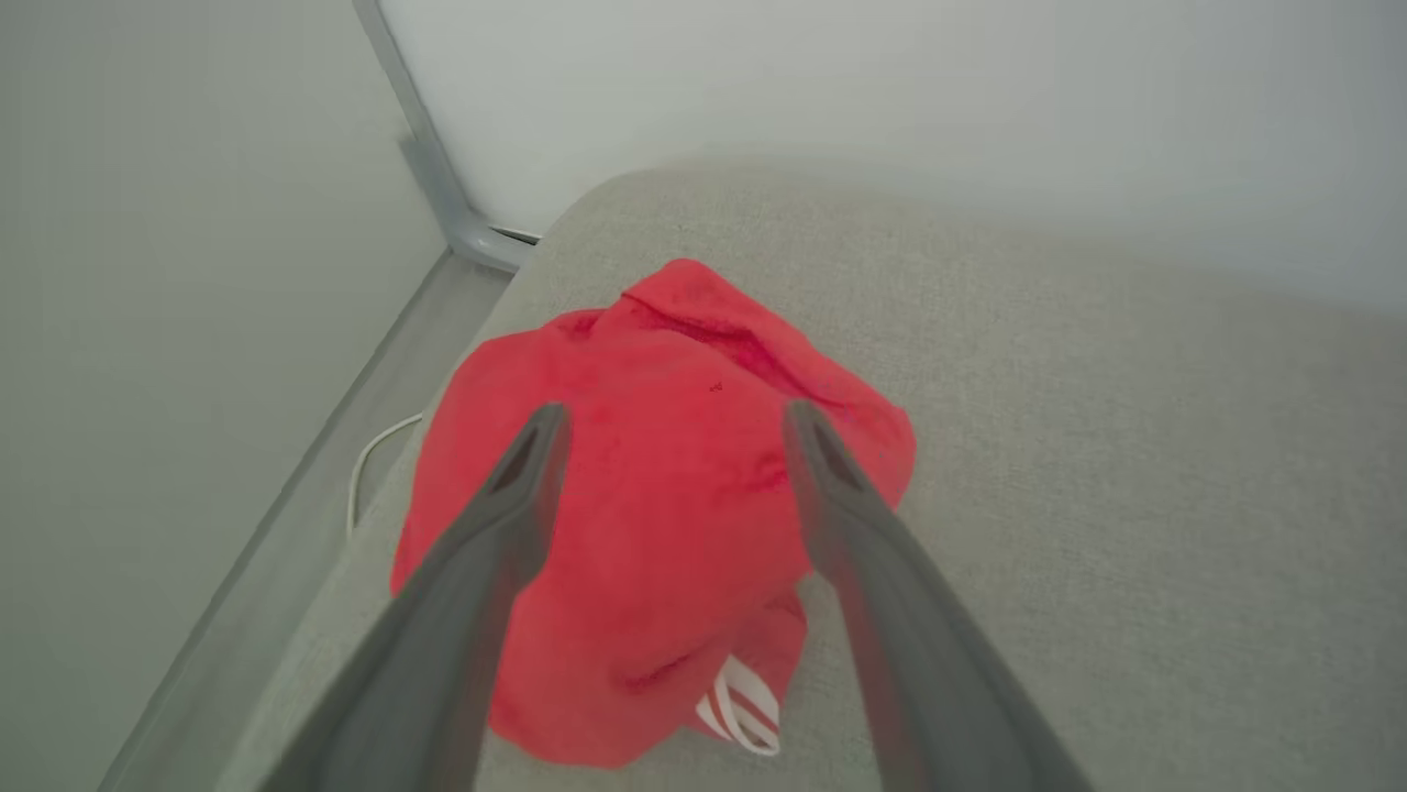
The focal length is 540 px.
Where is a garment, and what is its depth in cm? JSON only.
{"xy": [656, 625], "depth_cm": 16.8}
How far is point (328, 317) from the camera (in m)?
0.59
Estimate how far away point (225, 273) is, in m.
0.47
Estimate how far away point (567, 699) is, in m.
0.17
